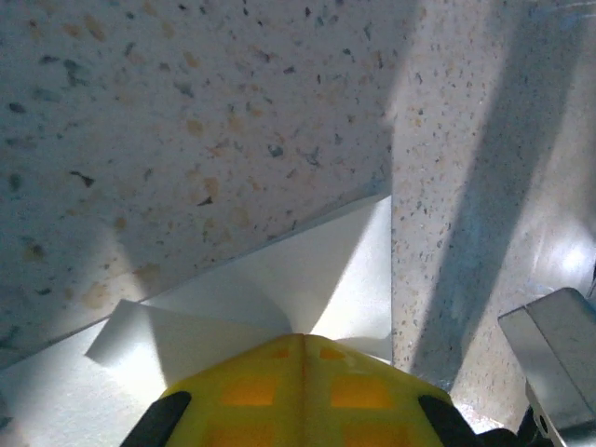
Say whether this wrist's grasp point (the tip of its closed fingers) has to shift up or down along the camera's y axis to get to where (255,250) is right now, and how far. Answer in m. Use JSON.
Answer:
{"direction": "up", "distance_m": 0.028}

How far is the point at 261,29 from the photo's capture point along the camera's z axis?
0.073 meters

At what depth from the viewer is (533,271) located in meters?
0.264

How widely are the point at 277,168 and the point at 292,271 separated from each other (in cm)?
2.6

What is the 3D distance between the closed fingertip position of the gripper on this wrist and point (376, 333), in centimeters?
3.9

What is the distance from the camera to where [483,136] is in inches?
6.31

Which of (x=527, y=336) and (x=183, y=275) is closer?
(x=183, y=275)

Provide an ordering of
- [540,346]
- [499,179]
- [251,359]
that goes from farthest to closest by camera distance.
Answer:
[499,179] > [540,346] > [251,359]

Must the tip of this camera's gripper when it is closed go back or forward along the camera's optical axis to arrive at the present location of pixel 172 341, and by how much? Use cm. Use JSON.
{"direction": "back", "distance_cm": 2.3}

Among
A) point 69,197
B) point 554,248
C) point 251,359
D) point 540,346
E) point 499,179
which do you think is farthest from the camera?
point 554,248

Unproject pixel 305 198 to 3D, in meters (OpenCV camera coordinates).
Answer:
(0.002, -0.006, 0.089)

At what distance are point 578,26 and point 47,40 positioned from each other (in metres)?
0.314

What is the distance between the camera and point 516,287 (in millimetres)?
239

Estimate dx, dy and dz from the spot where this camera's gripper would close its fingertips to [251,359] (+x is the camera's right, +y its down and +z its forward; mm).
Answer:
(-11, -5, -16)

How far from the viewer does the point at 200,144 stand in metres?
0.068

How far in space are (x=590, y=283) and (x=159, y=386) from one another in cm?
63.9

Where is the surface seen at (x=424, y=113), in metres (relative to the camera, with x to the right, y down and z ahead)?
(0.042, -0.037, 0.121)

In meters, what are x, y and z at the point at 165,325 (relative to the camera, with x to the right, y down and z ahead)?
(-0.025, 0.019, 0.068)

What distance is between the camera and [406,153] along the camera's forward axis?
118mm

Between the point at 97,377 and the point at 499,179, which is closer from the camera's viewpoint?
the point at 97,377

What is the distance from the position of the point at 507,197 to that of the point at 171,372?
193 millimetres

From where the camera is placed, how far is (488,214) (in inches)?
7.10

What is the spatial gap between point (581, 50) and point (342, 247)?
281 mm

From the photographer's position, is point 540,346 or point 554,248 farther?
point 554,248

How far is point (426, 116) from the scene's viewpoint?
0.123 metres

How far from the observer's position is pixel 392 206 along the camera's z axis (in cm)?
11.7

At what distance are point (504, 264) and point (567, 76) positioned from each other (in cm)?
14.2
